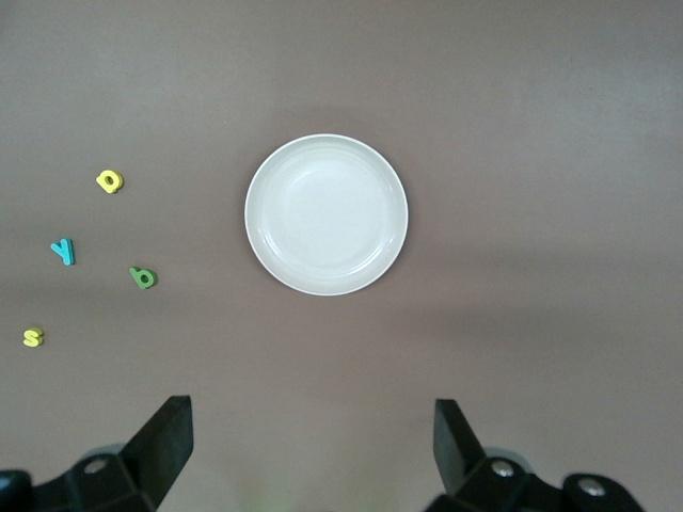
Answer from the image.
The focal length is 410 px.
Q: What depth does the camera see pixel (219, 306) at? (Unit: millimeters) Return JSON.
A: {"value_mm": 557}
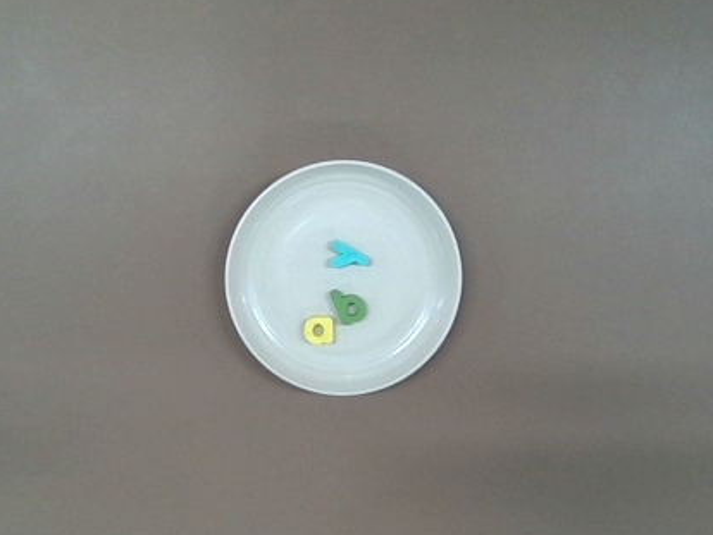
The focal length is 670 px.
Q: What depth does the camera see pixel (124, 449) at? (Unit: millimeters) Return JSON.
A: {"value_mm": 588}
